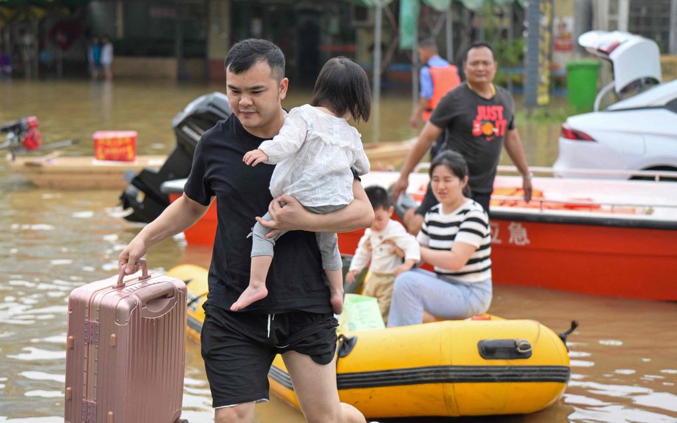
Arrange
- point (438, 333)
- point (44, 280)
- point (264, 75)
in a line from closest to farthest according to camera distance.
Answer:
point (264, 75), point (438, 333), point (44, 280)

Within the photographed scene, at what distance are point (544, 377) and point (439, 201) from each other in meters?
1.68

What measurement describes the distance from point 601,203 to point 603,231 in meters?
0.32

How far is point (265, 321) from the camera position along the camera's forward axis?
3.25 m

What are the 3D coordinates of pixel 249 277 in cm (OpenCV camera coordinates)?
(-30, 22, 323)

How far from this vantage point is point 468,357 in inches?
176

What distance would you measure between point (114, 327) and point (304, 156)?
0.87 meters

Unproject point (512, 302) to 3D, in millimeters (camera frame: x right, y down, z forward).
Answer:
(1263, 659, 7012)

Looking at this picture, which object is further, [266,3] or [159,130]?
[266,3]

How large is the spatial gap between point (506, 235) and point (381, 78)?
22.6 metres

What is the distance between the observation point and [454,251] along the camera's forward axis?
5.25m

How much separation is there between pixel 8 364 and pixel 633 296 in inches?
172

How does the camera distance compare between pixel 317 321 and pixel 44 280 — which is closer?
pixel 317 321

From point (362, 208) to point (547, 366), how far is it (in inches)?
66.1

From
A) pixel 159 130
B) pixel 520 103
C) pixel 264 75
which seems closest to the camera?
pixel 264 75

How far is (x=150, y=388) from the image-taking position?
346 cm

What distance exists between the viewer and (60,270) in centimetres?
753

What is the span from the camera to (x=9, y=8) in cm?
3147

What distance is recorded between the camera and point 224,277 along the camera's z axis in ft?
10.8

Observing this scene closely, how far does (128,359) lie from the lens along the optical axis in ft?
10.8

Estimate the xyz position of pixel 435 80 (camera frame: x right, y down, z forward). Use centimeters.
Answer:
(113, -154, 1130)

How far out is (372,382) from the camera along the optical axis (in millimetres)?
4590

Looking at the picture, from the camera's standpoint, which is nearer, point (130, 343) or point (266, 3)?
point (130, 343)
